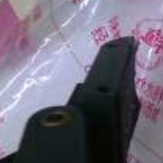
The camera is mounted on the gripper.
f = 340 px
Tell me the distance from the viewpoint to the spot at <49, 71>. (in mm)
142
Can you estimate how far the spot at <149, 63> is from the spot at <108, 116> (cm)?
4.2
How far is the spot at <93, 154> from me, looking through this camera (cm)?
8.0
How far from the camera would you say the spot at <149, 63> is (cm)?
11.3
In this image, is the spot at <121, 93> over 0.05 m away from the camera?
yes
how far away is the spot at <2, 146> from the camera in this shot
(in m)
0.137
